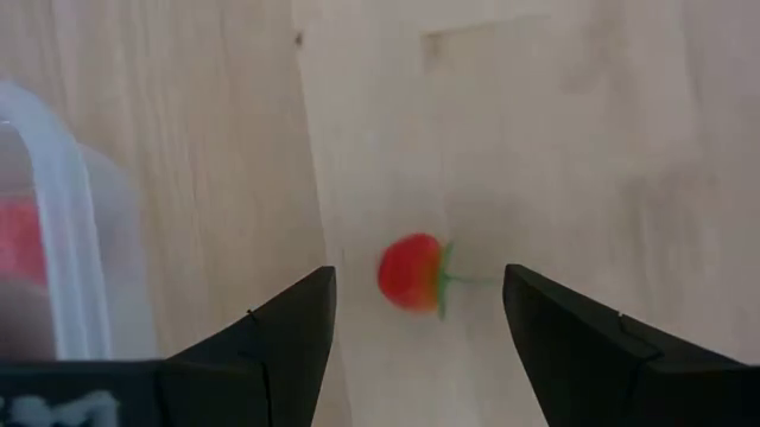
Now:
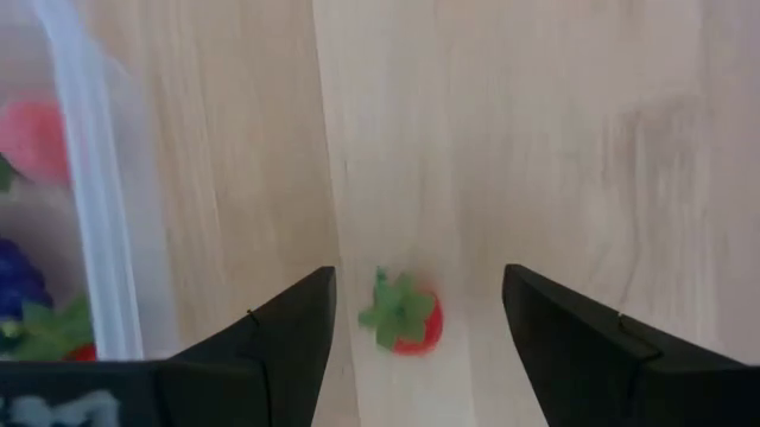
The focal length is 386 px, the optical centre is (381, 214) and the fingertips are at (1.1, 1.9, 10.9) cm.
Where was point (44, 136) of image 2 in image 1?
[23, 243]
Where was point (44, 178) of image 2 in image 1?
[22, 280]
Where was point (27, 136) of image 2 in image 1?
[6, 244]
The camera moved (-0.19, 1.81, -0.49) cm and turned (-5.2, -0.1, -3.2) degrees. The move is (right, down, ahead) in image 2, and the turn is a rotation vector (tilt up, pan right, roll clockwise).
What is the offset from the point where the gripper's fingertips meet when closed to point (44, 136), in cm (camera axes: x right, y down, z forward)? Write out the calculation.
Match in image 1: (23, 243)
Lens distortion: small
Without the rotation = (23, 243) rotated by (5.2, 0.1, 3.2) degrees = (24, 188)
Disparity in y = 188 − 136 = 52 px
Pixels from centre = 188 − 214 = -26 px
Depth = (focal length × move down − pixels from centre × move ahead) ÷ disparity = (386 × 1.81 − (-26) × (-0.49)) ÷ 52 = (698.66 − 12.74) ÷ 52 = 685.92 ÷ 52 = 13.2 cm
Right of the camera ≈ -11.7 cm
Down from the camera ≈ -2.7 cm
Offset = (right, down, depth) − fingertips = (-11.7, -2.7, 13.2) − (1.1, 1.9, 10.9) = (-12.8, -4.6, 2.3) cm
Between the fingers? no
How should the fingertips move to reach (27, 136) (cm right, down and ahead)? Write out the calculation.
Match in image 1: (6, 244)
Lens distortion: small
Without the rotation = (6, 244) rotated by (5.2, 0.1, 3.2) degrees = (7, 188)
Disparity in y = 188 − 136 = 52 px
Pixels from centre = 188 − 214 = -26 px
Depth = (focal length × move down − pixels from centre × move ahead) ÷ disparity = (386 × 1.81 − (-26) × (-0.49)) ÷ 52 = (698.66 − 12.74) ÷ 52 = 685.92 ÷ 52 = 13.2 cm
Right of the camera ≈ -12.3 cm
Down from the camera ≈ -2.7 cm
Offset = (right, down, depth) − fingertips = (-12.3, -2.7, 13.2) − (1.1, 1.9, 10.9) = (-13.4, -4.6, 2.3) cm
Between the fingers? no
